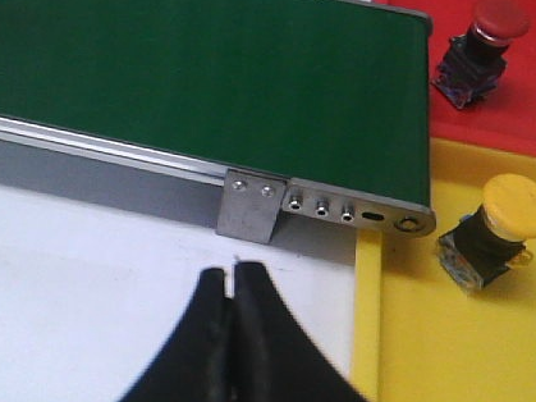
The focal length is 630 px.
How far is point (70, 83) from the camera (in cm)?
35.6
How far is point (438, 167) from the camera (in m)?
0.422
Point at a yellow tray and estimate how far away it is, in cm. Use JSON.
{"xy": [520, 371], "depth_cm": 35.3}
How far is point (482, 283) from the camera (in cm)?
36.3
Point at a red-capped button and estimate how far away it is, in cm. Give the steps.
Location: (500, 17)
Edge pixels: (473, 17), (528, 17)
Size in pixels = 528 - 473 = 55 px
Actual size ~ 3.6 cm
Distance = focal length * actual size / size in pixels = 630 * 3.6 / 55 = 41.2 cm
